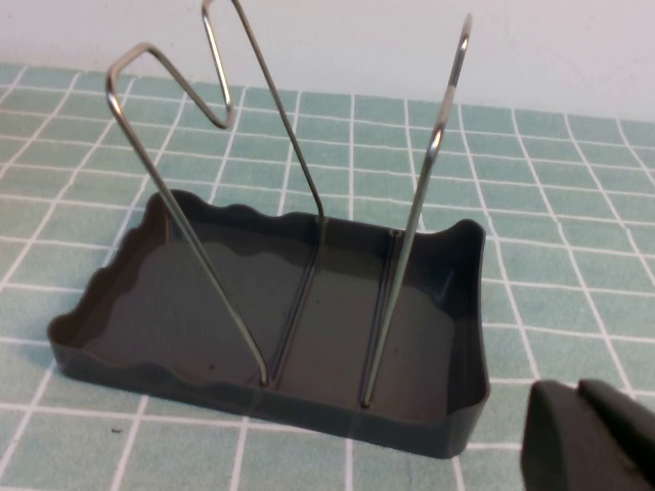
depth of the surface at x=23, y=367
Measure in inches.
12.4 inches

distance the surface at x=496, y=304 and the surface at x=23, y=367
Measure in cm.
27.2 centimeters

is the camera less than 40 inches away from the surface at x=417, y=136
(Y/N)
Y

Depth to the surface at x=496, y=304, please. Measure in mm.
385 millimeters

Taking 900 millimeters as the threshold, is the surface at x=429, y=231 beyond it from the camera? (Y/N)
N

